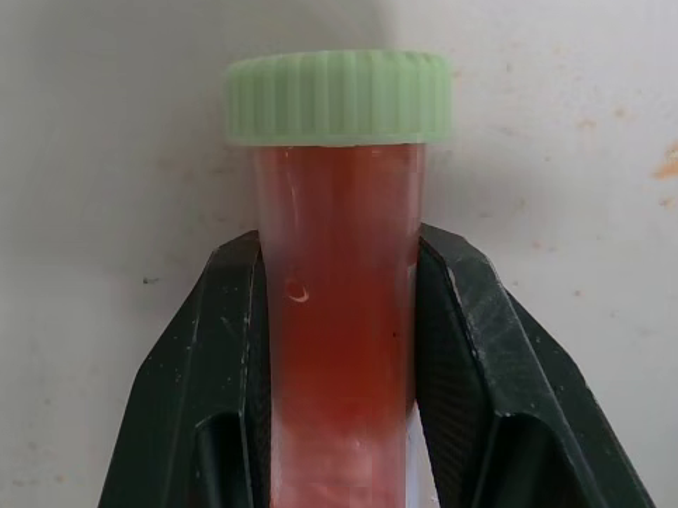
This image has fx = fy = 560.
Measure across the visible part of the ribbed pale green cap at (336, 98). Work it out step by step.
Actual size ≈ 3.3 cm
Edge pixels: (222, 98), (451, 98)
Size in the image = 451 - 222 = 229 px
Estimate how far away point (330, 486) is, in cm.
8.5
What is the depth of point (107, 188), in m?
0.100
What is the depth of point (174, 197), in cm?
10.0
